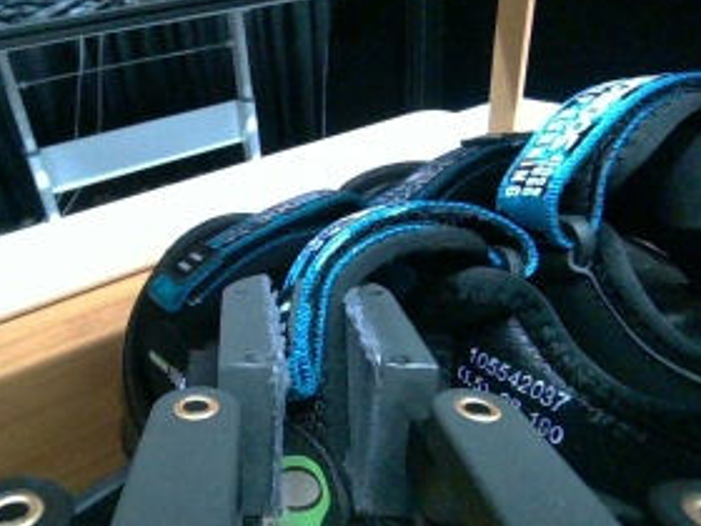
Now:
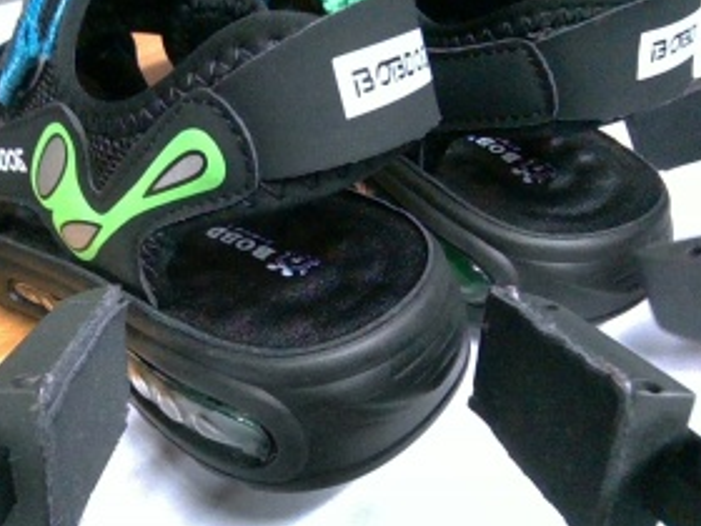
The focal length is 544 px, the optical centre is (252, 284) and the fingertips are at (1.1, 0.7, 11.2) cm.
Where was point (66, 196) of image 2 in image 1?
[303, 525]
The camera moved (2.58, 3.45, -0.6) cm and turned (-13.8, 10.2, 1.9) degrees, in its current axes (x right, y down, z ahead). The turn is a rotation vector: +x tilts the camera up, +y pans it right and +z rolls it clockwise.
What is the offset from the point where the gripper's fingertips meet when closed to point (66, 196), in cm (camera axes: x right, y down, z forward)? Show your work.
In image 1: (303, 525)
Lens distortion: small
Without the rotation = (303, 525) rotated by (13.8, -10.2, -1.9) degrees = (211, 380)
Shift in y = 380 - 196 = 184 px
Pixels from centre = 380 - 284 = 96 px
Depth = (focal length * move down - pixels from centre * move ahead) / shift = (544 * 3.45 - 96 * (-0.6)) / 184 = (1876.8 - (-57.6)) / 184 = 1934.4 / 184 = 10.5 cm
Right of the camera = (x - centre x) * depth / focal length = (66 - 252) * 10.5 / 544 = -3.6 cm
Down from the camera = (y - centre y) * depth / focal length = (196 - 284) * 10.5 / 544 = -1.7 cm
From the fingertips = (right, down, depth) - fingertips = (-3.6, -1.7, 10.5) - (1.1, 0.7, 11.2) = (-4.7, -2.4, -0.7) cm
Between the fingers? no
